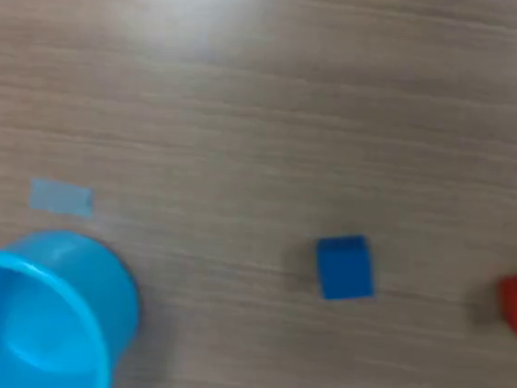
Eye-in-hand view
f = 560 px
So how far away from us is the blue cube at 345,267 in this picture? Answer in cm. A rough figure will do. 28 cm, roughly.
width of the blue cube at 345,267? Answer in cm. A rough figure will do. Close to 3 cm.
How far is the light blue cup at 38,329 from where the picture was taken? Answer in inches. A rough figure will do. It's roughly 12 in from the lens.
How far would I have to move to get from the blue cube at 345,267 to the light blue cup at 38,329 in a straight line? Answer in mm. That's roughly 176 mm.
